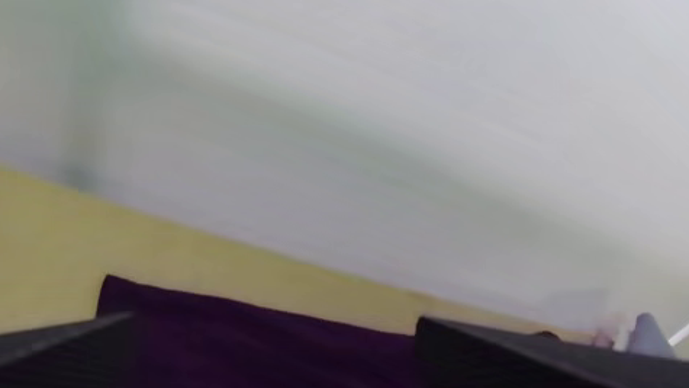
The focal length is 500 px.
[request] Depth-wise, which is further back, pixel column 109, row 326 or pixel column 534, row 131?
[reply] pixel column 534, row 131
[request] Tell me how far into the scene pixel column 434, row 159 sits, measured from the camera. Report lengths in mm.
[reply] 616 mm
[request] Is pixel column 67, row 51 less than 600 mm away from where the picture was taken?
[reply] yes
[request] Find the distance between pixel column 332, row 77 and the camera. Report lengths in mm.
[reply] 529 mm
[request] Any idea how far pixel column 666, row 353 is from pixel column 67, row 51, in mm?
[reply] 939 mm
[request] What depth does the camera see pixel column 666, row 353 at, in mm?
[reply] 661 mm
